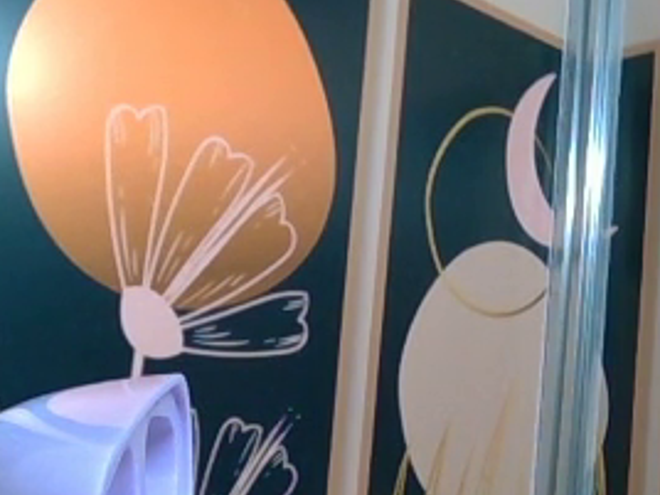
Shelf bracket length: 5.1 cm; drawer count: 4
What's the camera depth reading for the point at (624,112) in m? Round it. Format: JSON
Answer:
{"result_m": 0.95}
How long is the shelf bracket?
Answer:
The shelf bracket is 5.1 cm long.
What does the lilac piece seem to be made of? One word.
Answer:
Plastic
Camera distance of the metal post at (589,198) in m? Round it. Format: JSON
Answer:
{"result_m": 0.93}
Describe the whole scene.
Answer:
Two dark, light-bordered panels of abstract art fill most of the view, one with a large orange oval and a pale outlined flower, the other with a cream oval, a gold ring and a pink crescent. A shiny vertical post stands at the right, partly covering the second panel. A smooth lilac piece, probably part of the gripper, pokes in at the lower left.
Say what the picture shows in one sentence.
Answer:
It shows dark panels decorated with a line-drawn flower, rounded shapes and a crescent moon, with a shiny vertical post in front of them on the right.
